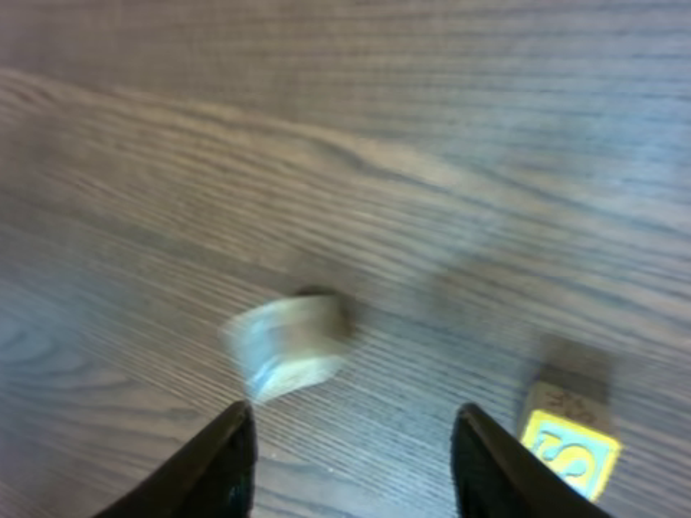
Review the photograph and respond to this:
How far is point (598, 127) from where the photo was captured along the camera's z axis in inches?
6.84

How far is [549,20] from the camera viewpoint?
0.176 m

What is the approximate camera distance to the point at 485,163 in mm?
190

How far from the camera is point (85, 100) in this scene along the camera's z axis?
267 millimetres

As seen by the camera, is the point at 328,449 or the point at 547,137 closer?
the point at 547,137

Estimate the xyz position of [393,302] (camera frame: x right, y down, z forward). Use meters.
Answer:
(0.022, 0.020, 0.211)

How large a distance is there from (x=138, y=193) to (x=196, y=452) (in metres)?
0.220

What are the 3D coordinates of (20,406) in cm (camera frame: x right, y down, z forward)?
(-22.0, 10.0, 31.7)

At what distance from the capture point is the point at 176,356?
0.859ft

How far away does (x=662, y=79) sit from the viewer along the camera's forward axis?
0.165m

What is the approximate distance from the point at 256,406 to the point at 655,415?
0.180m

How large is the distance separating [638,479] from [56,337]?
323 mm

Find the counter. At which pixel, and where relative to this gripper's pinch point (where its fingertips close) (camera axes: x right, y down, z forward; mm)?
(69, 173), offset (-165, -85, 182)

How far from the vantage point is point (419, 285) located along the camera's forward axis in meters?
0.206

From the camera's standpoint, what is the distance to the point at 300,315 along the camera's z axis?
208 mm

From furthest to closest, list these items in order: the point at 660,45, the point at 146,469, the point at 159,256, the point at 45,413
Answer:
the point at 45,413 > the point at 146,469 > the point at 159,256 > the point at 660,45

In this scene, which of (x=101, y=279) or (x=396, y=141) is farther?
(x=101, y=279)

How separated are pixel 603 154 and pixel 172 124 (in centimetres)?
20.5
